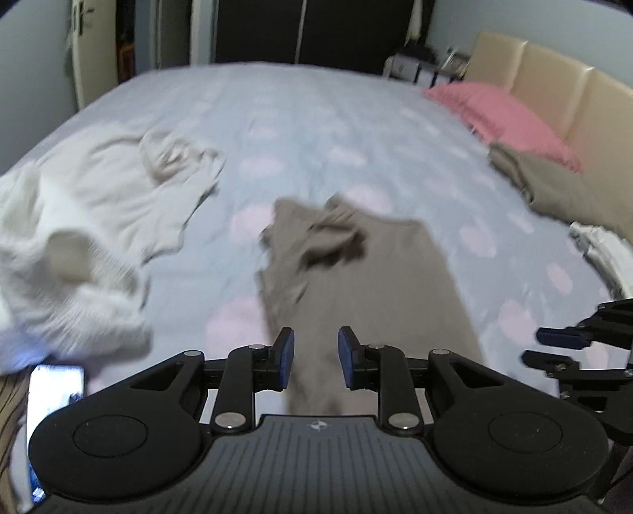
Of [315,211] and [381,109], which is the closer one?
[315,211]

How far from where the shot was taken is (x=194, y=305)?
0.866ft

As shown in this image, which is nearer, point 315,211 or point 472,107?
point 315,211

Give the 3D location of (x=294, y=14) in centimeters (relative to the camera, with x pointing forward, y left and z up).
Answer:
(168.1, 18.2, 195.5)

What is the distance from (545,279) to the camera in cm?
37.3

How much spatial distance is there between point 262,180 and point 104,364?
326 mm

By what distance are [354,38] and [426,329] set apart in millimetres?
2485

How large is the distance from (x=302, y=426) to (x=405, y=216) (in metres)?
0.40

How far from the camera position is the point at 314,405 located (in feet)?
0.69

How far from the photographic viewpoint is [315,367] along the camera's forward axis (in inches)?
9.06

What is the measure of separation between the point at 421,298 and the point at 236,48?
246.8cm

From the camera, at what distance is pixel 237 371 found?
84 mm

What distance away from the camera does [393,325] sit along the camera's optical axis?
0.897 ft

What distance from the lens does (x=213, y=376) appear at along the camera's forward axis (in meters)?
0.09

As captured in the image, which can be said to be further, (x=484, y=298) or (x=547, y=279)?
(x=547, y=279)

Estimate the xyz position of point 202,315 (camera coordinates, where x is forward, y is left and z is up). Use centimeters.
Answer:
(25.8, 10.8, -4.6)

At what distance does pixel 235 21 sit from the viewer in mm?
1665
